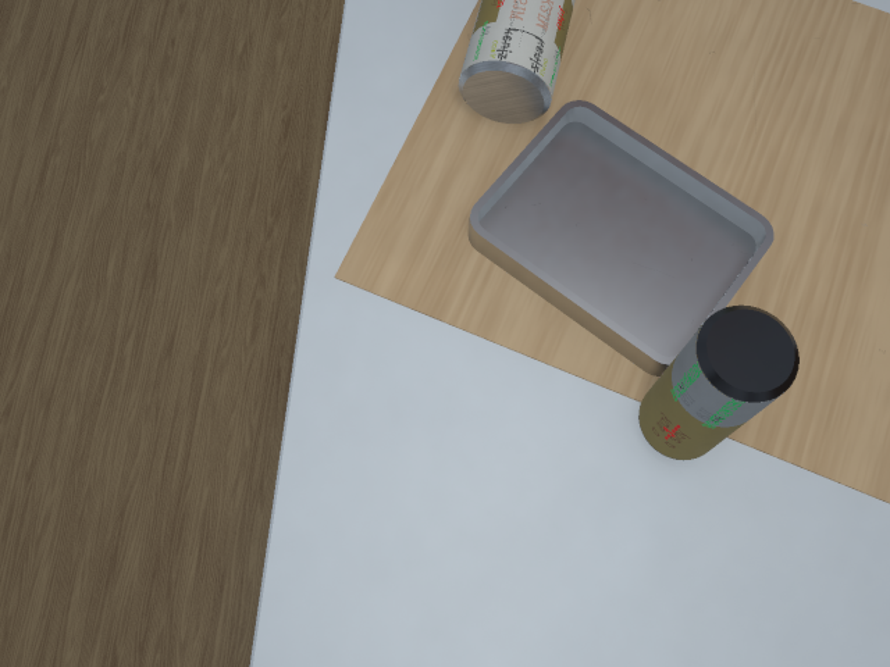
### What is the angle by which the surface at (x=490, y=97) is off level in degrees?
90 degrees.

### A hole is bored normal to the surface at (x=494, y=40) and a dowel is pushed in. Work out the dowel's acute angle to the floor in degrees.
65 degrees.

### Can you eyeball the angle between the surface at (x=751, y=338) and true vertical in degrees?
90 degrees.

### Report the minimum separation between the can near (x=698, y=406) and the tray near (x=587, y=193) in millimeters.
4 millimetres.

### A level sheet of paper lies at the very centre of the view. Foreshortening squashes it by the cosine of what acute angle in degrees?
21 degrees.

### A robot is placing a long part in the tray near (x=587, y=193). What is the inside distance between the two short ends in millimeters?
162 millimetres.

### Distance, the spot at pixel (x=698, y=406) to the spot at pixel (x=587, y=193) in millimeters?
208 millimetres.

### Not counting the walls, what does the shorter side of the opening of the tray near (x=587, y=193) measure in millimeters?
123 millimetres.

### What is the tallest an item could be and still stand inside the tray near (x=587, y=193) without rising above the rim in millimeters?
19 millimetres.

